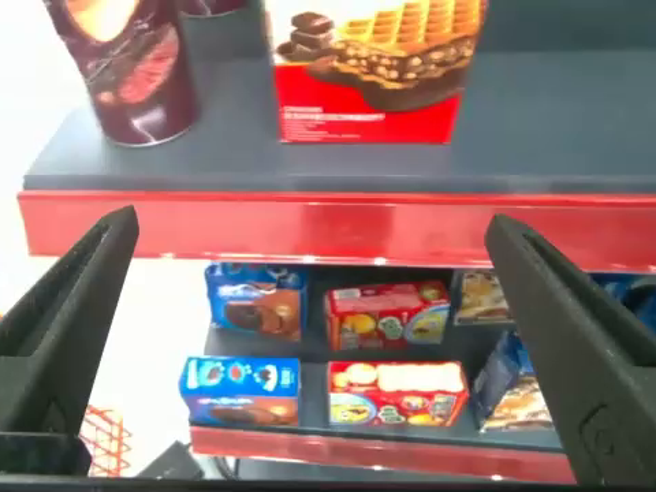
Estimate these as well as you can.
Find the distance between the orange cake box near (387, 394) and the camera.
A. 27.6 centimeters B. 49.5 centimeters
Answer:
B.
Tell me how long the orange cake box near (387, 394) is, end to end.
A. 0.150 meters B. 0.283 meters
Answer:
A.
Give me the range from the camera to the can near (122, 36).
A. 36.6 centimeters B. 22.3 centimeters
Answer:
B.
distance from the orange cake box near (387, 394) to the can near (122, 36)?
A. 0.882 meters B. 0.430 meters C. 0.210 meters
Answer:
B.
